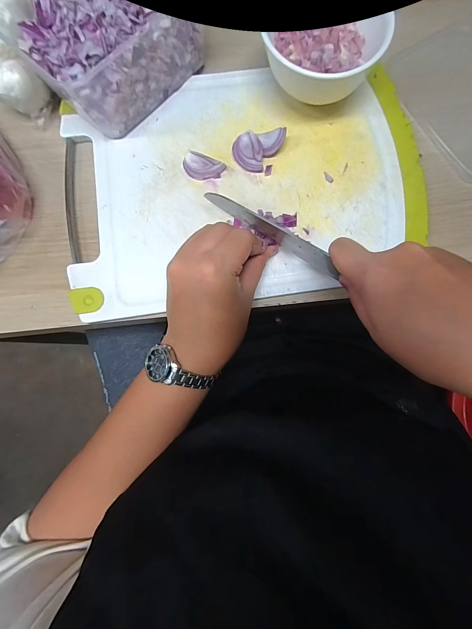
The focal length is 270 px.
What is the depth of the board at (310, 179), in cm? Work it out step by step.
Endpoints: (68, 267), (428, 221)
Physical size ≈ 36.6 cm
Apparent size = √((428 - 68)² + (267 - 221)²) = 363 px
Distance from the camera = focal length × physical size / apparent size = 270 × 36.6 / 363 = 27.2 cm
